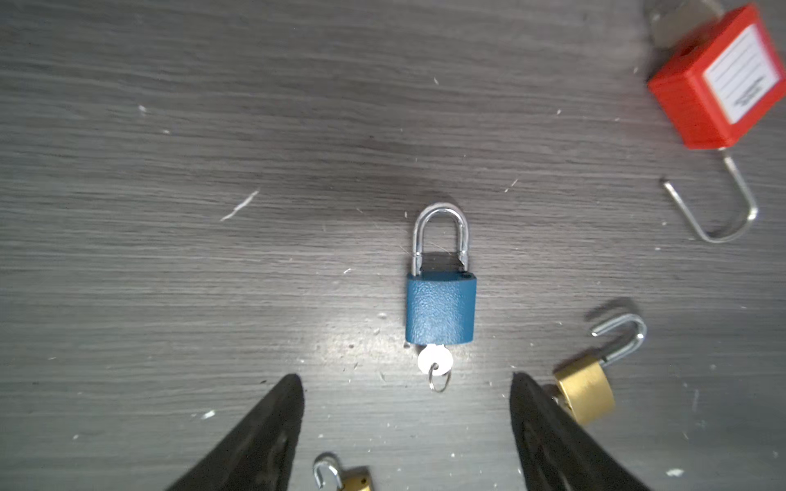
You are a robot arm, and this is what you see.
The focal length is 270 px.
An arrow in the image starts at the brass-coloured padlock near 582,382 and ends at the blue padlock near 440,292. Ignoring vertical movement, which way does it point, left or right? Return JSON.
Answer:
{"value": "left"}
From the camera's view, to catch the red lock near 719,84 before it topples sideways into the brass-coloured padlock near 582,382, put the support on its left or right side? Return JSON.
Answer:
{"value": "left"}
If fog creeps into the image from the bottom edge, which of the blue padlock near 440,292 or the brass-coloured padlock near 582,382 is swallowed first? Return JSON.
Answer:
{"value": "the brass-coloured padlock"}
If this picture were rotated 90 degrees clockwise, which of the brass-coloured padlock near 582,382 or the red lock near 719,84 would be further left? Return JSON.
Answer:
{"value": "the brass-coloured padlock"}
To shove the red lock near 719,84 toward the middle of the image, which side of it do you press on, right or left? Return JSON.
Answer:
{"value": "right"}
